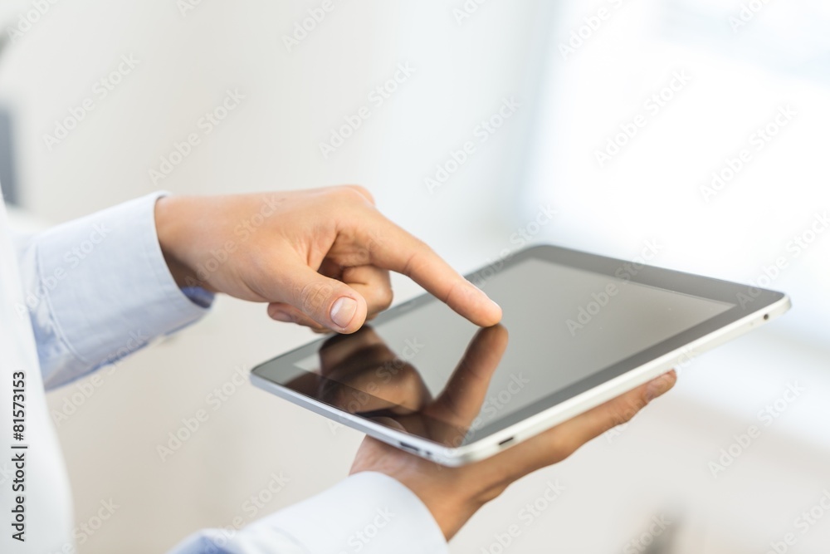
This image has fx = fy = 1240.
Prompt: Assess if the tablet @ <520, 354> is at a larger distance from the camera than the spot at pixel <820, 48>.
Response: No

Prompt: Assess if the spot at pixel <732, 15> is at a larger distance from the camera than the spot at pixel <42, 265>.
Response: Yes

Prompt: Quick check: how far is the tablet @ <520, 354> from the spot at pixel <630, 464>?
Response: 27.7 centimeters

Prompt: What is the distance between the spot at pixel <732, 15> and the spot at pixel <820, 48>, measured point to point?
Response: 7.3 centimeters

